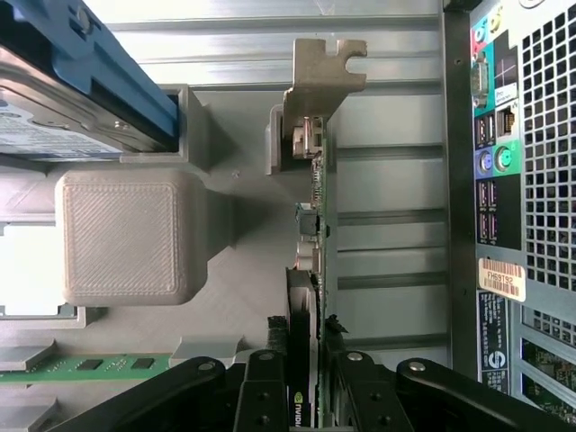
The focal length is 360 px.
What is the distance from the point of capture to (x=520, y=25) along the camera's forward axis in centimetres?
16.2

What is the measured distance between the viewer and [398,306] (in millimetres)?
222

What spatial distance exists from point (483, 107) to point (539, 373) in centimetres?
14.5

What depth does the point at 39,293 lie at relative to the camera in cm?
19.3

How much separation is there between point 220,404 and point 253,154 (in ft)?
0.484

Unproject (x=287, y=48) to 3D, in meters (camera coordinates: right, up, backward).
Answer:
(0.000, 0.105, -0.216)

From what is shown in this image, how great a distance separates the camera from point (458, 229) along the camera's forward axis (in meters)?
0.204

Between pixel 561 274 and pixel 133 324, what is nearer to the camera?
pixel 561 274

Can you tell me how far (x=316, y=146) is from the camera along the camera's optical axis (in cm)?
13.7

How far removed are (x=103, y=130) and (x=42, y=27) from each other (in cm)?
6.2

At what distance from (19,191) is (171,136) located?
0.113 meters

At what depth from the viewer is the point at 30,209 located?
0.205 meters

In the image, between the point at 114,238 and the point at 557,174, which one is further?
the point at 557,174

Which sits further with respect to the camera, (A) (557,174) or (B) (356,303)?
(B) (356,303)

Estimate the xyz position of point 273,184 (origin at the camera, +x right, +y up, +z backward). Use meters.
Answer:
(-0.008, 0.022, -0.213)

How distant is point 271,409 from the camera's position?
0.252 feet

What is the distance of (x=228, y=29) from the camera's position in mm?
214

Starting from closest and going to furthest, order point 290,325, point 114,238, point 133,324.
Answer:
point 114,238
point 290,325
point 133,324

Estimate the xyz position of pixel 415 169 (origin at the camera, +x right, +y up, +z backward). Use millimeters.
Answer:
(80, 31, -220)

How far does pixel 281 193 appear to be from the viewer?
0.213 metres

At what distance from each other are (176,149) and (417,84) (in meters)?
0.151

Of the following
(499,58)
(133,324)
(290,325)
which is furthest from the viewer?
(133,324)

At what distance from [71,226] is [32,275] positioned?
15.7 cm
